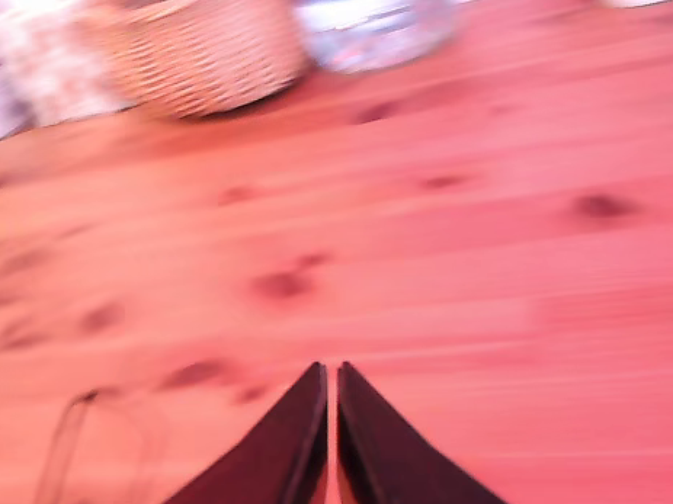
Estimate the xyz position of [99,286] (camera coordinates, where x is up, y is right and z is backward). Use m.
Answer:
(-0.025, -0.171, -0.471)

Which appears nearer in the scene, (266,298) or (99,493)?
(99,493)

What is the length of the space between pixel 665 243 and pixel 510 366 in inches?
4.46

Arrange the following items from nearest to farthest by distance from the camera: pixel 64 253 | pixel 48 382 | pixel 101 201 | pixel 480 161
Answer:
pixel 48 382 < pixel 480 161 < pixel 64 253 < pixel 101 201

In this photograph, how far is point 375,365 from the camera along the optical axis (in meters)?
0.339

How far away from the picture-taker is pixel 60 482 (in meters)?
0.336

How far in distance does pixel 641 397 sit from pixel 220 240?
0.294 meters

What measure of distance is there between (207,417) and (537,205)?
0.758 ft

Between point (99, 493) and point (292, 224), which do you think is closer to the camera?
point (99, 493)

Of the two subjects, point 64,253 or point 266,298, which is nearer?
point 266,298

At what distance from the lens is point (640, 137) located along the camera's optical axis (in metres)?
0.432

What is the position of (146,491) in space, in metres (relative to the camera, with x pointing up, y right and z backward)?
(-0.115, -0.092, -0.317)

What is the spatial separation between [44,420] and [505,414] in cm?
25.6

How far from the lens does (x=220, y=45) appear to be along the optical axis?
1.951 feet

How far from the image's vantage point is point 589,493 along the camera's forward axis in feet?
0.848

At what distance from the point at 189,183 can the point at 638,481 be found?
16.26 inches

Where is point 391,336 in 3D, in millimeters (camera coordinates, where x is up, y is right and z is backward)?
(-45, 29, -352)

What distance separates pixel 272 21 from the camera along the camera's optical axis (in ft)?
2.013

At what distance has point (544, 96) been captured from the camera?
507 mm

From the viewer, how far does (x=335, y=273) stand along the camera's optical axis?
40.7 centimetres

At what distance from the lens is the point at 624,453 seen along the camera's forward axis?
267mm

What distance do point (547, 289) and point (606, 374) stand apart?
62 millimetres

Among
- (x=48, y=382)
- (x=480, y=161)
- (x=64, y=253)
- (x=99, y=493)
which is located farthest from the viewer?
(x=64, y=253)
